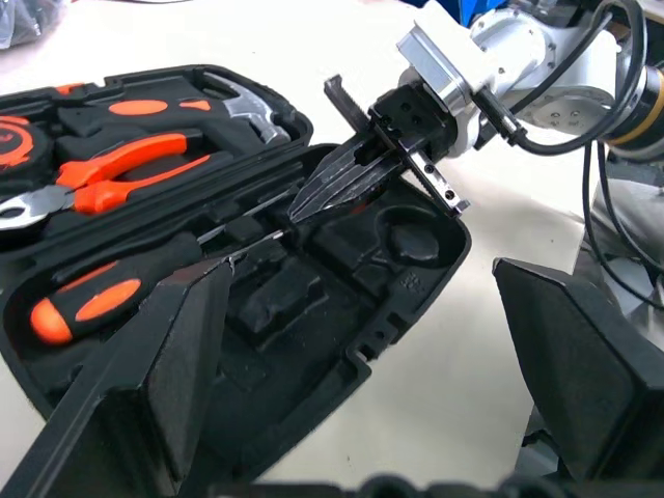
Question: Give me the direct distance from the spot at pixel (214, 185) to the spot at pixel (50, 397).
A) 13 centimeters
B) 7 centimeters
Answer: A

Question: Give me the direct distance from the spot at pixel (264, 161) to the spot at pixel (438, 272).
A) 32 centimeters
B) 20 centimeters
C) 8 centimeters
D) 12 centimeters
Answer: D

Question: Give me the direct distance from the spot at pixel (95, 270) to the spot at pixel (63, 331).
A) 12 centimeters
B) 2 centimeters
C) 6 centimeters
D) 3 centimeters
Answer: D

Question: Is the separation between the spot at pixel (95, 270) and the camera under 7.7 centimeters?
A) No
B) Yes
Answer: A

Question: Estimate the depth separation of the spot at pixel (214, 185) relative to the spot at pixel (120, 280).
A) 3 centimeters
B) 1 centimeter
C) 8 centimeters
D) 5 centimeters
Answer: D

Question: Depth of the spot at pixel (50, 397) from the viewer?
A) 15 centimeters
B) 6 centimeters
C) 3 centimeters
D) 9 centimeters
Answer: A

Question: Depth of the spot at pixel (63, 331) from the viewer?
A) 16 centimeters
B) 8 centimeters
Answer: A

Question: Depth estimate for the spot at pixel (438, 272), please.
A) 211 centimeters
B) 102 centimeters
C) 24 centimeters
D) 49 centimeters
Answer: C

